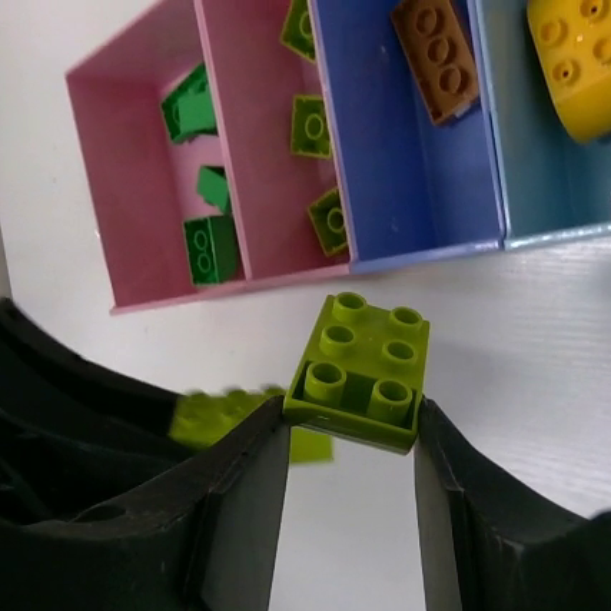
1. Of two statements, 'the narrow pink bin at (139, 175) is left of the centre' and 'the narrow pink bin at (139, 175) is right of the centre', which is false, the second or the first?
the second
2. After mirroring the image top-to-bottom, is the narrow pink bin at (139, 175) on the right or left side?
left
3. Sweeping upward from the bottom border of the picture, would the lego at (355, 389) be reached before the lime green brick at (311, 142)?
yes
4. Does the lime green brick at (311, 142) miss out on being the less distant of it and the lego at (355, 389) from the lens?
yes
5. If this photo were converted to a disparity image with closer points shown lighter, which would be darker, the lego at (355, 389) or the lime green brick at (311, 142)?
the lime green brick
